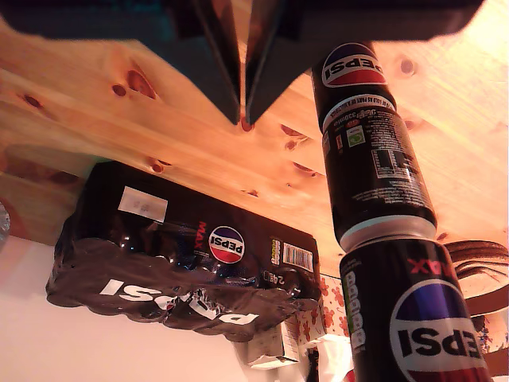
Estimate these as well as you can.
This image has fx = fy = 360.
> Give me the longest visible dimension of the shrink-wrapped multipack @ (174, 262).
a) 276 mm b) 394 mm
b)
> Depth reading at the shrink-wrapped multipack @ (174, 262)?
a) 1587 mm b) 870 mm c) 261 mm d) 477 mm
d)
